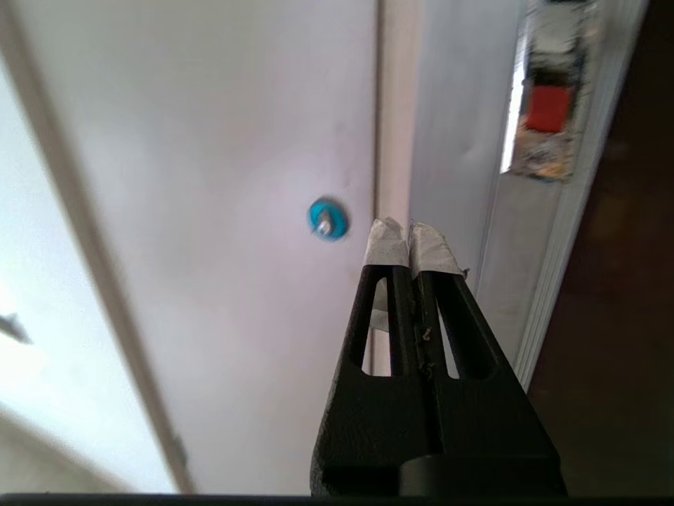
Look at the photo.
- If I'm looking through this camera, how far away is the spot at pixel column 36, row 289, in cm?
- 88.6 cm
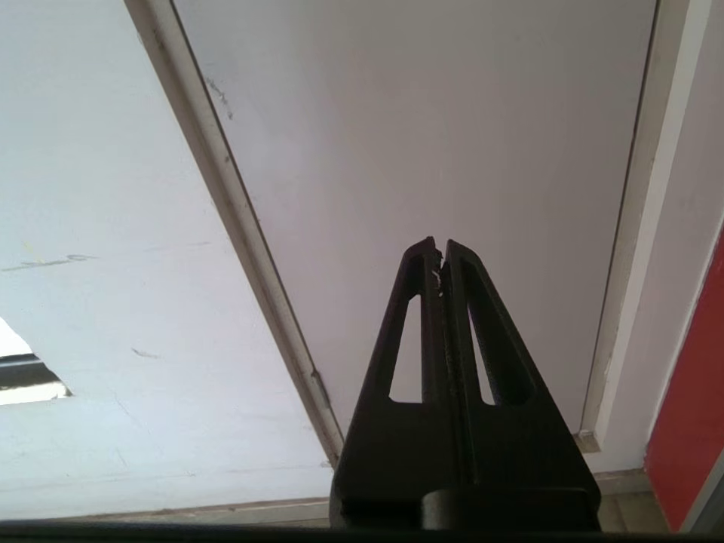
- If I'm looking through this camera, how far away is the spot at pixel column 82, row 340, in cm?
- 84.1 cm
